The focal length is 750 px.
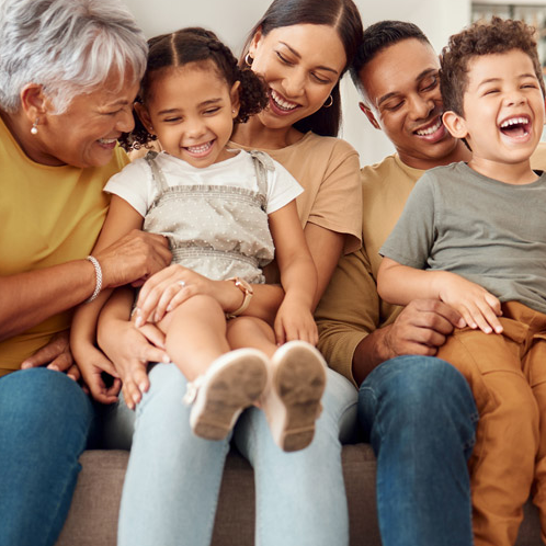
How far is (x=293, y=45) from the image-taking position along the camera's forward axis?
1808 millimetres

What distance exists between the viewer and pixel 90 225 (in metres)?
1.52

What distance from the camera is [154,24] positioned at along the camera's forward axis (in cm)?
777

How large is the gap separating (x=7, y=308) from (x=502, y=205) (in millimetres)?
991

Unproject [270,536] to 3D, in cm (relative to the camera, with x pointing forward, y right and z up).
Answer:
(106, 0, -37)

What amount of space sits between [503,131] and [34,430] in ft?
3.62

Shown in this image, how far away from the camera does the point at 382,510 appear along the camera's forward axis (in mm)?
1130

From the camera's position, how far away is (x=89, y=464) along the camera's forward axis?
4.20ft

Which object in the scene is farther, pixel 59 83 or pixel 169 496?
pixel 59 83

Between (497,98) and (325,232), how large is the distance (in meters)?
0.48

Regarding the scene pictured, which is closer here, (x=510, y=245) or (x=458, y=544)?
(x=458, y=544)

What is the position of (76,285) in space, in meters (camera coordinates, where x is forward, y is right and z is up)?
(1.37, -0.36, -0.02)

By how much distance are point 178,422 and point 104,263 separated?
41cm

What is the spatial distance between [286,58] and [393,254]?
1.91ft

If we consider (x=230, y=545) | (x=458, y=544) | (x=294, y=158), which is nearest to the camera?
(x=458, y=544)

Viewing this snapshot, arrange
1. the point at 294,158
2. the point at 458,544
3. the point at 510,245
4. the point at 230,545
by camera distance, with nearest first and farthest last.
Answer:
the point at 458,544 → the point at 230,545 → the point at 510,245 → the point at 294,158

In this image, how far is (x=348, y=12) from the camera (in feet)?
6.07

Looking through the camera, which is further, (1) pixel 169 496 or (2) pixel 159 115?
(2) pixel 159 115

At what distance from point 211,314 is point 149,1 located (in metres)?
6.67

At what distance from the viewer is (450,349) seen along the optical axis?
55.0 inches

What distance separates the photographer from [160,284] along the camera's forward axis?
134 cm

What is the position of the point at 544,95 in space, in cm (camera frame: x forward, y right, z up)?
(163, 60, 39)

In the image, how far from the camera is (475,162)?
5.42 feet
